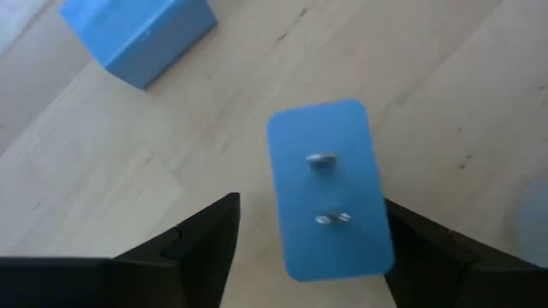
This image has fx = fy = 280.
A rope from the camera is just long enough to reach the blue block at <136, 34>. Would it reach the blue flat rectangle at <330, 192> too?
yes

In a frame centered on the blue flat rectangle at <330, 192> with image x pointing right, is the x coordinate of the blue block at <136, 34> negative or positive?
negative

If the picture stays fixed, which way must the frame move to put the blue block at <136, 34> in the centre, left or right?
left

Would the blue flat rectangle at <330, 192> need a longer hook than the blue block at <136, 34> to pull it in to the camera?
no

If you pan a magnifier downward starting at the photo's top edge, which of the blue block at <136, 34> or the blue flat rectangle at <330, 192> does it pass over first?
the blue block

